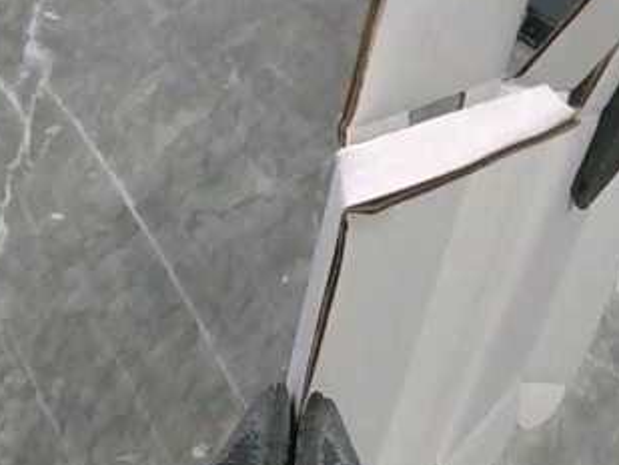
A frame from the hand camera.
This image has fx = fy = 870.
### I'm trying to figure out if the surface at (267,345) or the surface at (283,457) is closer to the camera. Which? Answer in a sentence.
The surface at (283,457) is the nearer one.

### Give the depth of the surface at (157,145) relative to the camera. Tell me briefly.
Approximately 444 mm.

### Find the depth of the surface at (421,51). Tell me briefly.
Looks like 171 mm.

### What's the camera's distance to the surface at (285,241)? Tell me briefly.
Close to 425 mm.

### Which has the larger depth value, the surface at (57,343) or the surface at (295,425)? Answer in a sentence.
The surface at (57,343), it's more distant.

### What's the 3D distance the surface at (267,345) to the surface at (157,145)? Tell me briefly.
About 126 mm apart.

